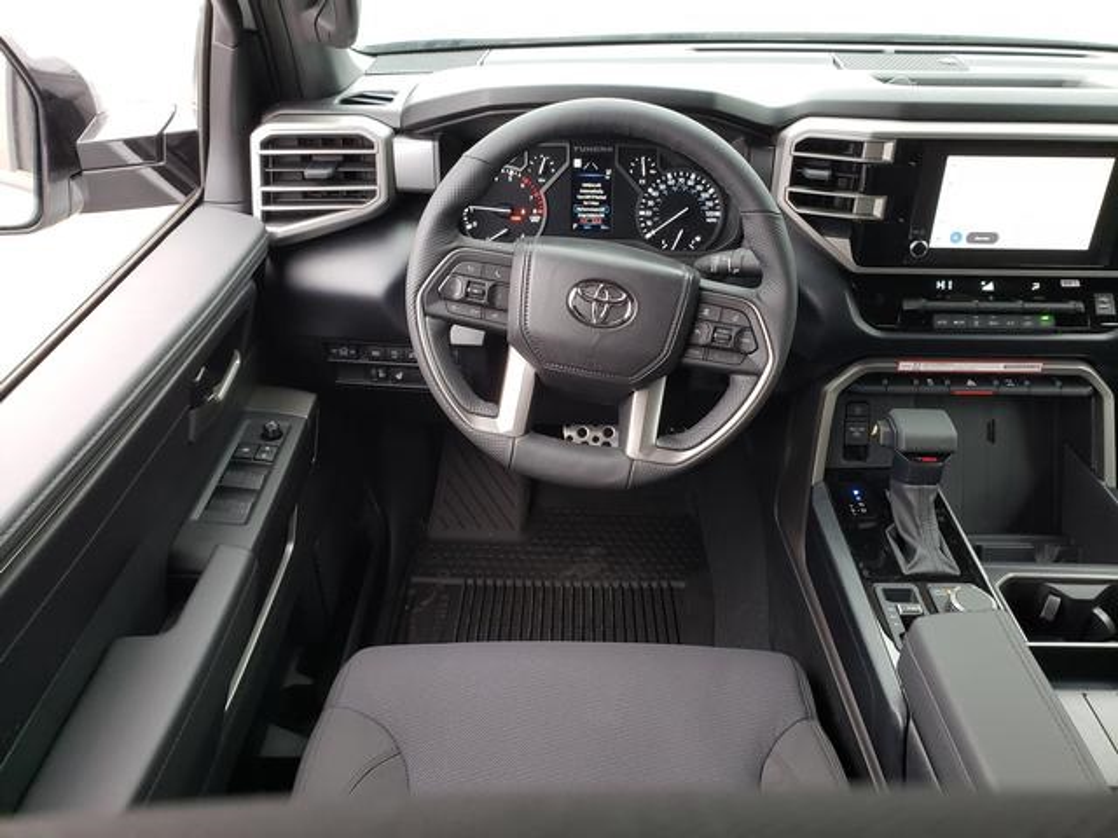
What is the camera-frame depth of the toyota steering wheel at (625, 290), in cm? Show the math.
Edges: (405, 292), (798, 292)
True span across the line of sight ≈ 40.0 cm
Span in the image = 798 - 405 = 393 px
Focal length ≈ 840 px
Distance = focal length * true span / span in the image = 840 * 40.0 / 393 = 85.5 cm
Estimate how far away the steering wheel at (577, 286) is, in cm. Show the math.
Edges: (404, 291), (798, 291)
True span across the line of sight ≈ 40.1 cm
Span in the image = 798 - 404 = 394 px
Distance = focal length * true span / span in the image = 840 * 40.1 / 394 = 85.5 cm
